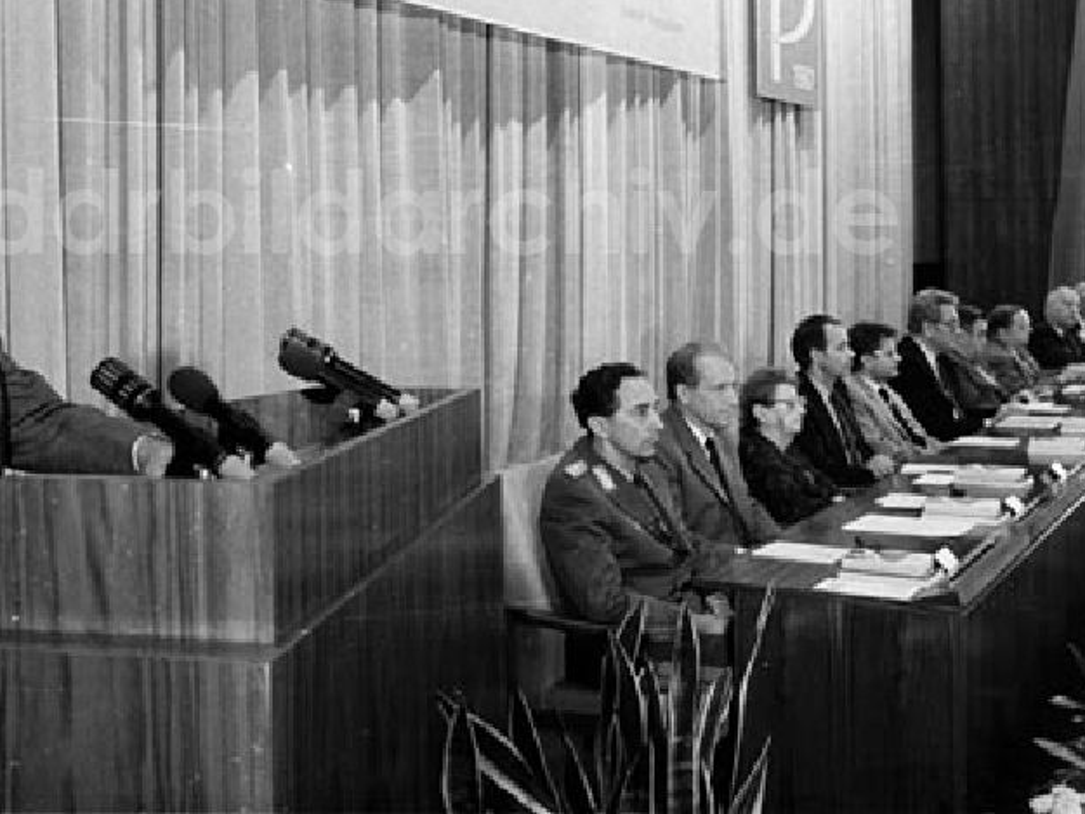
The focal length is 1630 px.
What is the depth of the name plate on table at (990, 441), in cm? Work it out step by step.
Edge pixels: (952, 441), (1022, 444)
Real span ≈ 20.9 cm
Span in the image = √((1022 − 952)² + (444 − 441)²) = 70 px
Distance = focal length × real span / span in the image = 1630 × 20.9 / 70 = 486.7 cm
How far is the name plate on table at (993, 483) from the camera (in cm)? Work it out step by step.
Edge pixels: (954, 480), (1032, 484)
Real span ≈ 18.6 cm
Span in the image = √((1032 − 954)² + (484 − 480)²) = 78 px
Distance = focal length × real span / span in the image = 1630 × 18.6 / 78 = 388.7 cm
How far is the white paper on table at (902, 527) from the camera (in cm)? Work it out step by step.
Edge pixels: (843, 526), (976, 525)
Real span ≈ 26.8 cm
Span in the image = √((976 − 843)² + (526 − 525)²) = 133 px
Distance = focal length × real span / span in the image = 1630 × 26.8 / 133 = 328.5 cm
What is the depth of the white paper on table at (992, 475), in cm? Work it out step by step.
Edge pixels: (956, 472), (1028, 477)
Real span ≈ 17.6 cm
Span in the image = √((1028 − 956)² + (477 − 472)²) = 72 px
Distance = focal length × real span / span in the image = 1630 × 17.6 / 72 = 398.4 cm
